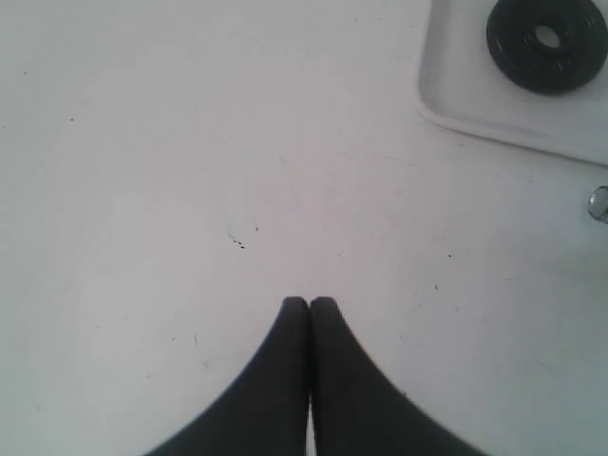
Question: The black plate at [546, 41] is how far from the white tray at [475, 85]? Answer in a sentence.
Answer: It comes to 0.067 m.

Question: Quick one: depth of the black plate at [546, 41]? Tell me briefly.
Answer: Approximately 0.373 m.

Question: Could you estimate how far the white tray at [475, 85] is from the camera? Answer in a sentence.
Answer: Its depth is about 0.370 m.

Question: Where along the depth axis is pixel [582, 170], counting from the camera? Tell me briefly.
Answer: About 0.360 m.

